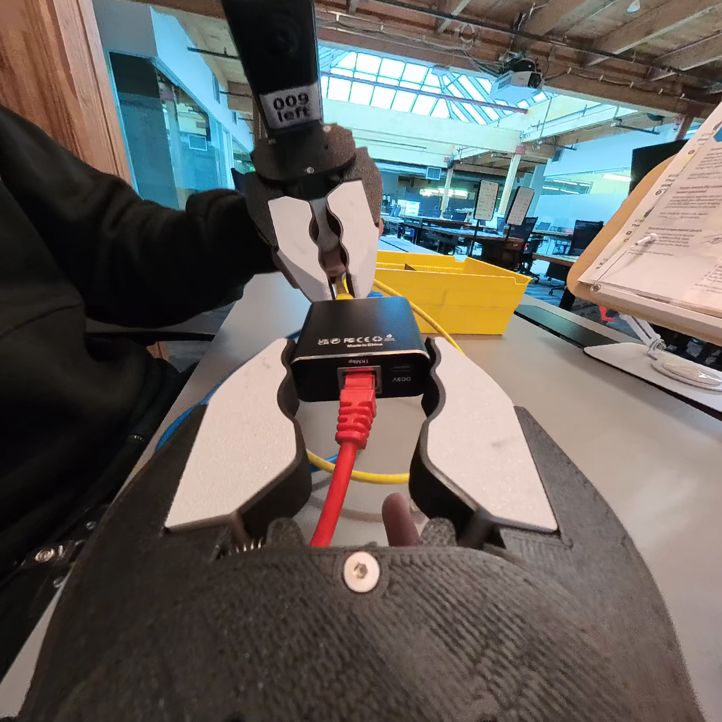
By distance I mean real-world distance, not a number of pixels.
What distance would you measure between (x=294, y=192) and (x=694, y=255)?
0.48 meters

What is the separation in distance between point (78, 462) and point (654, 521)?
43.1 cm

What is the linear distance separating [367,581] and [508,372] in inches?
15.95

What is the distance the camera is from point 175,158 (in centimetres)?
480.9

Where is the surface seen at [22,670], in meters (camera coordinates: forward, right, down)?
(0.120, -0.134, 0.122)

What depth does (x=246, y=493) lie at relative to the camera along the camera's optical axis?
0.07 metres

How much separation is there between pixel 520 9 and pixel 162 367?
20.911 feet

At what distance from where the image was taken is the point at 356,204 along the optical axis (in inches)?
7.76

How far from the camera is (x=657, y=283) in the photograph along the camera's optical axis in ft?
1.25

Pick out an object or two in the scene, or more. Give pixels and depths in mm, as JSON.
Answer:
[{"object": "document stand", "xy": [584, 274], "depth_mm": 468}, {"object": "red plug", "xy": [355, 410], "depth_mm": 101}, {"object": "yellow bin", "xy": [449, 297], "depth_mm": 472}]

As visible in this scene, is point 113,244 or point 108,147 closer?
point 113,244

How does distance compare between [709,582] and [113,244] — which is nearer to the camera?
[709,582]

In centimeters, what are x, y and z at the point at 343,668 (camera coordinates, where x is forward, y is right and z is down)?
(4.0, -0.2, 4.1)

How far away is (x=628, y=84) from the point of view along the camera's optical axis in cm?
482.5

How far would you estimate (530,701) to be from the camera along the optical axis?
3.8 cm

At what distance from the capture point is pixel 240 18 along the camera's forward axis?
14.7 cm

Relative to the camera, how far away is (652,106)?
4964 millimetres
